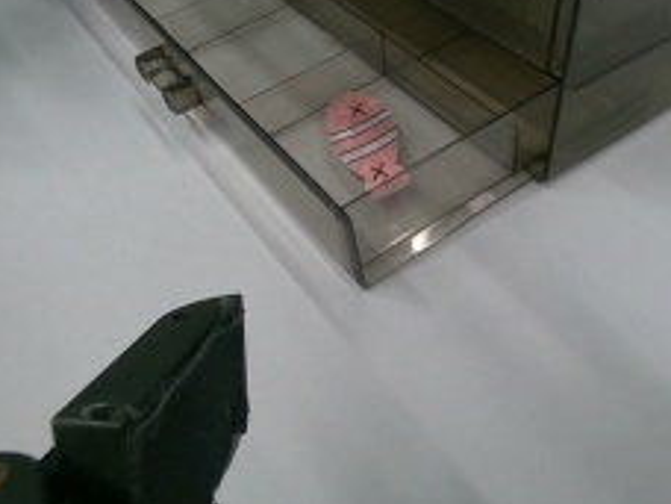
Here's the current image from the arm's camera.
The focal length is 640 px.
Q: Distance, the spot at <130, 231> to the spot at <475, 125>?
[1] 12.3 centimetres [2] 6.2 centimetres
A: 1
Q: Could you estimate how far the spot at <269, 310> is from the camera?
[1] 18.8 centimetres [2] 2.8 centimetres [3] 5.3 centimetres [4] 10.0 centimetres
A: 1
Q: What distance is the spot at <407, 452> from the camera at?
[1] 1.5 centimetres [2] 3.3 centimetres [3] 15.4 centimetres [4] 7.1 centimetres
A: 3
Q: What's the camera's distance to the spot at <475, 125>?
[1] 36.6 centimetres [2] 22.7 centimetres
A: 2
